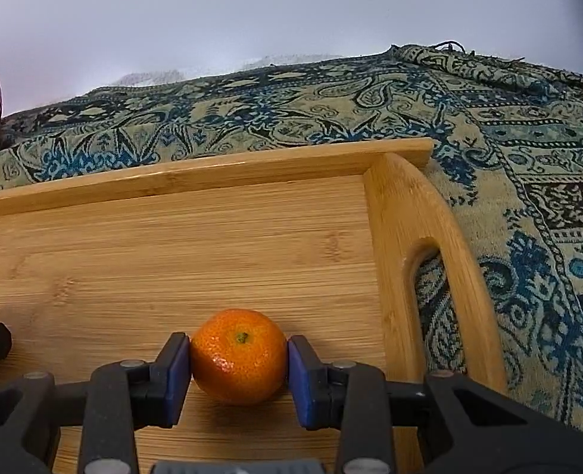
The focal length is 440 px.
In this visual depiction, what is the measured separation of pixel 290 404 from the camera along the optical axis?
0.540ft

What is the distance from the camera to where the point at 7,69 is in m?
0.536

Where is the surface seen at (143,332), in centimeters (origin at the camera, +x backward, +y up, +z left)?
(-19.8, -4.5, 6.9)

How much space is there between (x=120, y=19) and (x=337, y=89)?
12.43 inches

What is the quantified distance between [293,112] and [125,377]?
0.981ft

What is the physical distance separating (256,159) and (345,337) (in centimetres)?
12.3

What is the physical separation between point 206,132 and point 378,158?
148 mm

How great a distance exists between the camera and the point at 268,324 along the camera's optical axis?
0.478 ft

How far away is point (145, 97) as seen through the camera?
45.7cm

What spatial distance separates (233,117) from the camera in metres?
0.357

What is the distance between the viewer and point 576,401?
151 mm

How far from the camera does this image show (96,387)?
0.081 metres

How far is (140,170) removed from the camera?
26.8 centimetres

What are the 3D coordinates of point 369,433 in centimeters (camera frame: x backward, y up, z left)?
(-7.0, -3.4, -1.4)

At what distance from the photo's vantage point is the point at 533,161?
27.3 cm

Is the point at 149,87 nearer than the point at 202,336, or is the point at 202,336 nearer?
the point at 202,336

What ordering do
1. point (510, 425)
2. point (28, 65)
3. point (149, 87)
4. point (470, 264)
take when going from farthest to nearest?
1. point (28, 65)
2. point (149, 87)
3. point (470, 264)
4. point (510, 425)

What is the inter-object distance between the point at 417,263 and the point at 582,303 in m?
0.092

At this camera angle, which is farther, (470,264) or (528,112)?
(528,112)

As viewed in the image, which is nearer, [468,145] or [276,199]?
[276,199]

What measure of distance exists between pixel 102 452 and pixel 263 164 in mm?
214

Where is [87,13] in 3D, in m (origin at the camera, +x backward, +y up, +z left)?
(-0.486, 0.296, 0.260)

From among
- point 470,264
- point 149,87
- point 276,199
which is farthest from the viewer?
point 149,87
